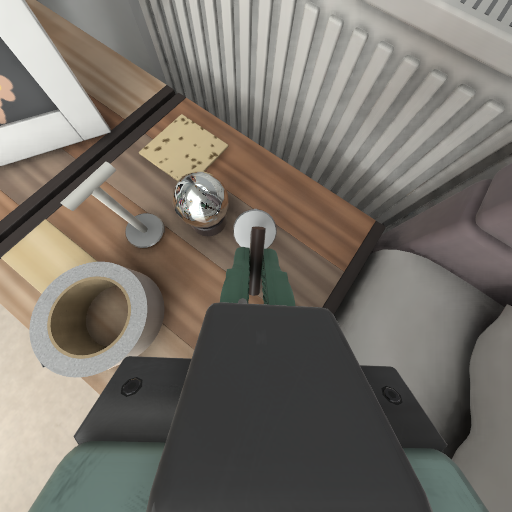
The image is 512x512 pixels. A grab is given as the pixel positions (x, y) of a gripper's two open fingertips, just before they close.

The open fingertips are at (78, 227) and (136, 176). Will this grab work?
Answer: Yes

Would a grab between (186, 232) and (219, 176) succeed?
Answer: Yes

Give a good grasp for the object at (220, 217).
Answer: [[167, 215], [236, 192]]

